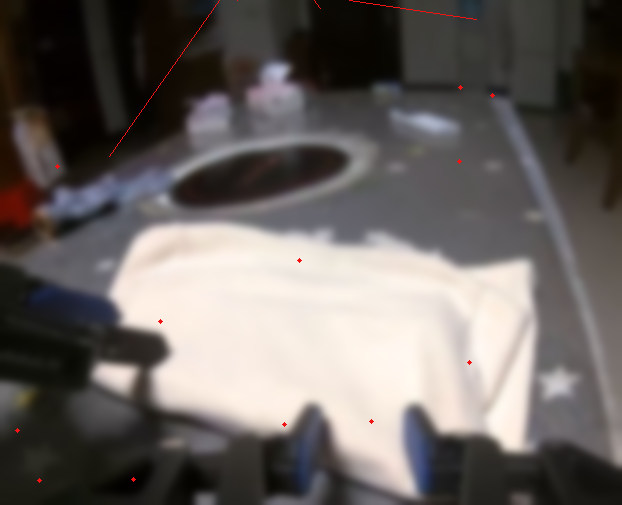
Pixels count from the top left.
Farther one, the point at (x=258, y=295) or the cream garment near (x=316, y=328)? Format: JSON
{"answer": "point at (x=258, y=295)"}
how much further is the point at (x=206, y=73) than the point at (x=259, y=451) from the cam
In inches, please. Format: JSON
{"answer_in": 152.6}
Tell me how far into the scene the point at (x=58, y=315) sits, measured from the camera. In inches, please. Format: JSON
{"answer_in": 8.4}
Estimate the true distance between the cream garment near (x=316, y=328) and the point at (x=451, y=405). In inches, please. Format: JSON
{"answer_in": 3.3}
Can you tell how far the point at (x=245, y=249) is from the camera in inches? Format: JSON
{"answer_in": 11.6}
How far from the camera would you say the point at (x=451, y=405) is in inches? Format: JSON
{"answer_in": 6.0}
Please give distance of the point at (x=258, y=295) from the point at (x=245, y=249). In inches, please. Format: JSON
{"answer_in": 2.1}
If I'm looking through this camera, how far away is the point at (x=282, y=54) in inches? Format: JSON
{"answer_in": 164.7}
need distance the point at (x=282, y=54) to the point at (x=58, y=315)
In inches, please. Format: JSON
{"answer_in": 177.6}
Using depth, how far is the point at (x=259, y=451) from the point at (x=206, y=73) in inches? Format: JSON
{"answer_in": 174.5}
